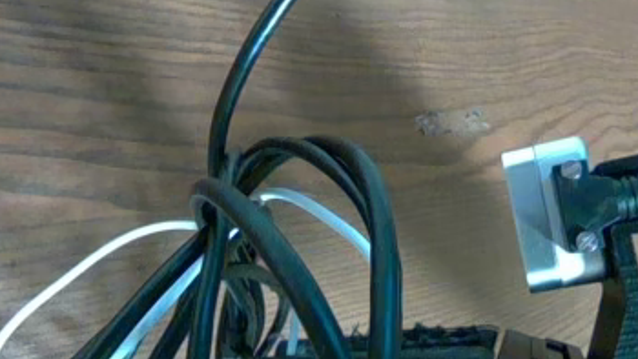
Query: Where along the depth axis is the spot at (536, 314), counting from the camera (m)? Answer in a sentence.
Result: I'd estimate 0.471 metres.
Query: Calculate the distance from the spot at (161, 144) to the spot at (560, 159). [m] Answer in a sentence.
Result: My estimate is 0.214 metres.
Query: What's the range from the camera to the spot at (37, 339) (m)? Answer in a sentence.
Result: That's 0.263 metres.
